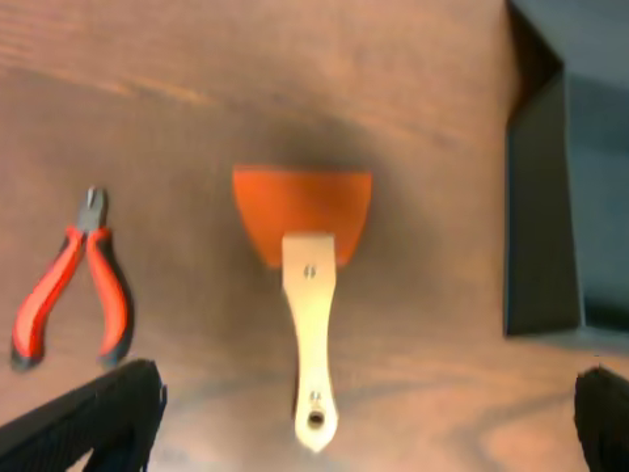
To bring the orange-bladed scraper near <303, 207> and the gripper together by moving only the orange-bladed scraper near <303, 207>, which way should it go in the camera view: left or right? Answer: Right
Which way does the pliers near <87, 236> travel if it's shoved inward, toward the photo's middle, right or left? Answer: Right
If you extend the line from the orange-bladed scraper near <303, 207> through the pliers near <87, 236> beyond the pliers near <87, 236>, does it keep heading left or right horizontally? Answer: Left
